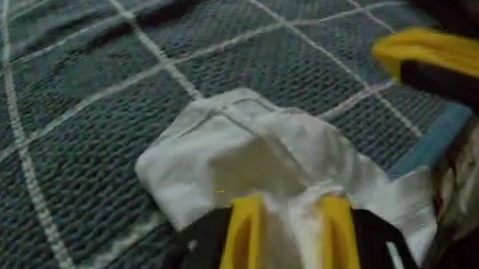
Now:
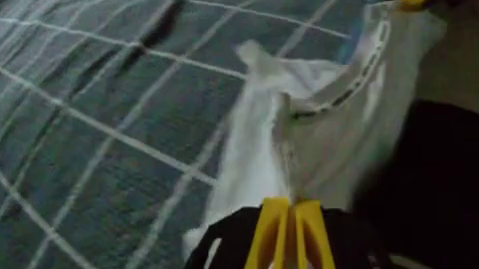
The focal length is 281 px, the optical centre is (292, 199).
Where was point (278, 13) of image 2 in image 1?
[333, 52]
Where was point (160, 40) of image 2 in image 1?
[163, 24]
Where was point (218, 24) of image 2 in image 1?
[250, 33]
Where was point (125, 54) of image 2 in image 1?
[109, 25]
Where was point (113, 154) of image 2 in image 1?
[4, 176]
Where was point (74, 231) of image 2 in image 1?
out of view
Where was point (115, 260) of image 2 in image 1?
out of view
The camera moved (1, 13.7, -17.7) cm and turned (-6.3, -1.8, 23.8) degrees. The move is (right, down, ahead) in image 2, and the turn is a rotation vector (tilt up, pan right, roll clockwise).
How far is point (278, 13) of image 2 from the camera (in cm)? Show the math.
Same point in image 1: (333, 52)
Lens distortion: too large to triangulate
Depth by eye ≈ 50.2 cm
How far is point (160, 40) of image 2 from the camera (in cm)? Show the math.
Same point in image 1: (163, 24)
Lens distortion: too large to triangulate
Depth by eye ≈ 47.1 cm
